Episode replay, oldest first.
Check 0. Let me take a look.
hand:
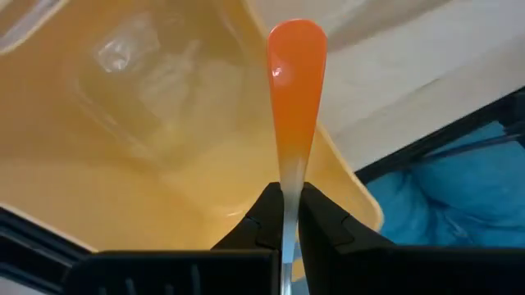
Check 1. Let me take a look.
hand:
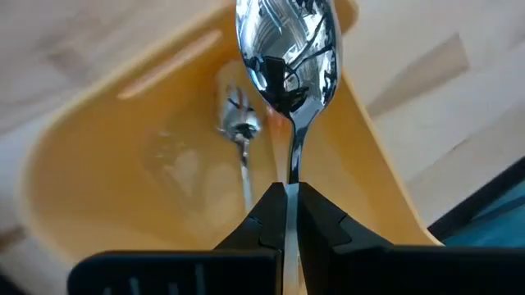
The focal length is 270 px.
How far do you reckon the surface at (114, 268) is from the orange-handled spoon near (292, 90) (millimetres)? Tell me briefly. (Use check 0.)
Just about 60 mm.
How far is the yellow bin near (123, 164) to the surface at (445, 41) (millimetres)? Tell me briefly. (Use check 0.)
approx 250 mm
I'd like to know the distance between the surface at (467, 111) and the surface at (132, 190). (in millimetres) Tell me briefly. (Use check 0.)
Best guess: 283 mm.
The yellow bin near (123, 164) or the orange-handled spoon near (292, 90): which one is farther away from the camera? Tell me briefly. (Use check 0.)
Looks like the yellow bin.
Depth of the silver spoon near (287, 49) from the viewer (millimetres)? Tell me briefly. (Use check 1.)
It's roughly 85 mm from the lens.
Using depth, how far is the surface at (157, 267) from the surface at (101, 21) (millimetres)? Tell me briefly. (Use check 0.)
165 mm
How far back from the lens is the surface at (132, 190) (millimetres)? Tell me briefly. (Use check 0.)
187 mm.
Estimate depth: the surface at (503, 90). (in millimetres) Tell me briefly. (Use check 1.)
229 mm, roughly.
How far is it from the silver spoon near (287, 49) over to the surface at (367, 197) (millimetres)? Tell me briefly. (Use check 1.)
I'd say 153 mm.
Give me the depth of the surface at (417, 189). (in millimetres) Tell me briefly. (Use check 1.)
Looks like 231 mm.
